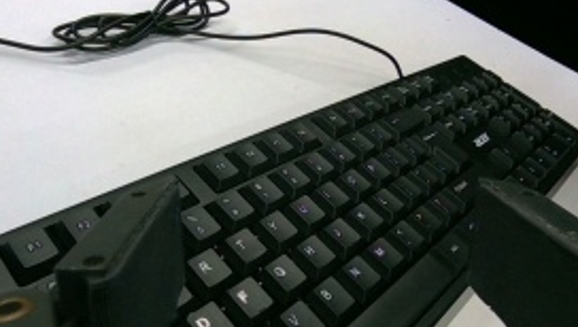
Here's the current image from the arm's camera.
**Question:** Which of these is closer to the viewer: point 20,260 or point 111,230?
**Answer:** Point 111,230.

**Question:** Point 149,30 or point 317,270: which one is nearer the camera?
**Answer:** Point 317,270.

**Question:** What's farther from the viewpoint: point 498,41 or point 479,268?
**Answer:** Point 498,41.

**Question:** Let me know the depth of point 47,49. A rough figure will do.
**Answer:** About 27 centimeters.

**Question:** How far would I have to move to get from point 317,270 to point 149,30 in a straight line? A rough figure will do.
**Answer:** About 21 centimeters.

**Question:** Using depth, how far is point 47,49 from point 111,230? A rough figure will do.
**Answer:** About 24 centimeters.

